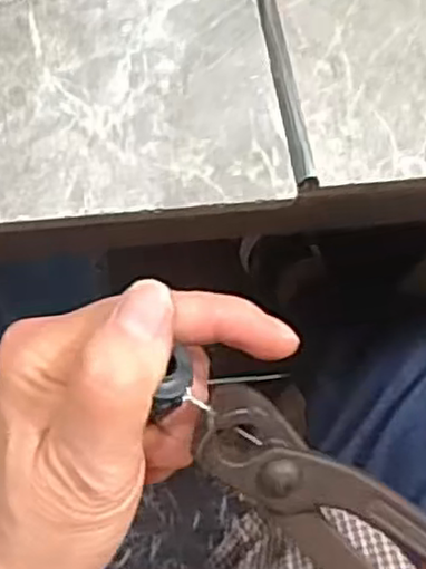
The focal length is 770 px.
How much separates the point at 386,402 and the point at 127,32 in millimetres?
354

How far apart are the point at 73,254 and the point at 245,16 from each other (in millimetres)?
767

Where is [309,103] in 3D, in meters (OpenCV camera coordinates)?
(0.043, -0.081, 0.343)

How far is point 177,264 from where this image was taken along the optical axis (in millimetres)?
1092

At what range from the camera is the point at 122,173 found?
1.055 feet

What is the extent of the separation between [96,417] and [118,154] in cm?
14.2

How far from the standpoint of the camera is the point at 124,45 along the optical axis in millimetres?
339

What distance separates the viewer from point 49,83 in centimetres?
32.9

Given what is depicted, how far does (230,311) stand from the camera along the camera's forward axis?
0.233 m

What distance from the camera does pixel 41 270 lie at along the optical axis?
42.42 inches

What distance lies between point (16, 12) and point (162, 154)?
98mm

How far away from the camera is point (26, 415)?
0.757ft

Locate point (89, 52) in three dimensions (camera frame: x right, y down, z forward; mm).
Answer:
(-56, -105, 336)

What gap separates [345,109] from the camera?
345mm

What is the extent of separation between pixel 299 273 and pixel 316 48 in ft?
2.080

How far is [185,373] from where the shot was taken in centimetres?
22.9

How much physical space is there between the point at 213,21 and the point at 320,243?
2.181 ft

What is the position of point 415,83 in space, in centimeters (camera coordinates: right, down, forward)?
(9.2, -9.3, 35.4)
